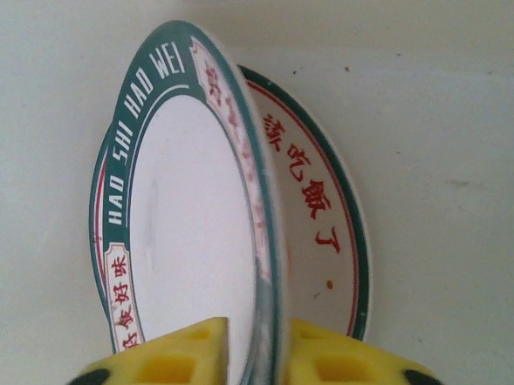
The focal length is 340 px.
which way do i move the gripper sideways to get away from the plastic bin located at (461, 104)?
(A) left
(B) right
A
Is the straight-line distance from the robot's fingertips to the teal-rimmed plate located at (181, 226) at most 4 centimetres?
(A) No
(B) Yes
A
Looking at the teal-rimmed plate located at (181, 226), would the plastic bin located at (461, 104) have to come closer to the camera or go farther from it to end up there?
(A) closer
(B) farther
B
